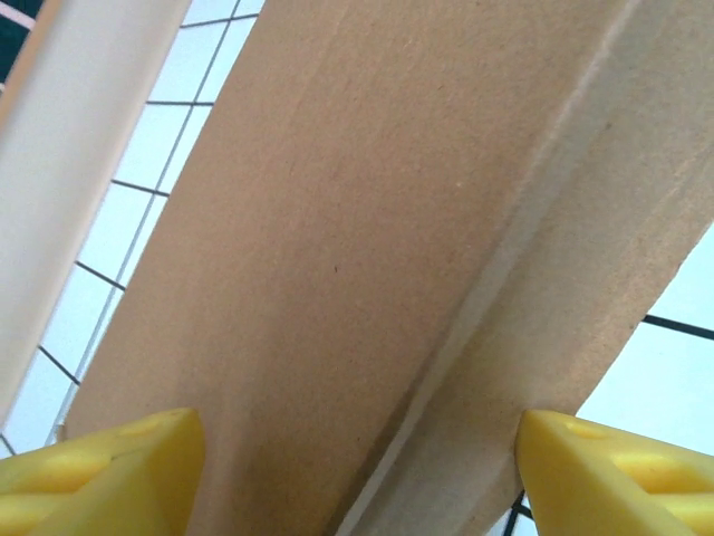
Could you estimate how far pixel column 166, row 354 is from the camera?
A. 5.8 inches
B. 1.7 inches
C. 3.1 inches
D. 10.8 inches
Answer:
A
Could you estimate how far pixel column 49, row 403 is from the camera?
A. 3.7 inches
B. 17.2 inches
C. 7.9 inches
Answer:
B
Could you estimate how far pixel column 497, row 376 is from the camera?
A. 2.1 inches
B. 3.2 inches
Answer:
B
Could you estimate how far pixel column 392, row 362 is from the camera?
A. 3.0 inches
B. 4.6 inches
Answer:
A
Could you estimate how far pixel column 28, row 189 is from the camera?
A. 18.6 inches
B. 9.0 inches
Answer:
A
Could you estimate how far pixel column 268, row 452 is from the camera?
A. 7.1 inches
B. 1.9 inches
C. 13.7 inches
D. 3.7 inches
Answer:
D
